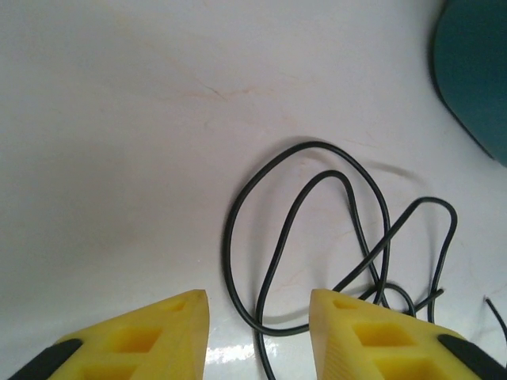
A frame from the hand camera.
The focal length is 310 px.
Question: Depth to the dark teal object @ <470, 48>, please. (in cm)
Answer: 16.1

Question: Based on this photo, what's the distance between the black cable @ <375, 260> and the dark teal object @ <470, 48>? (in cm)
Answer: 12.3

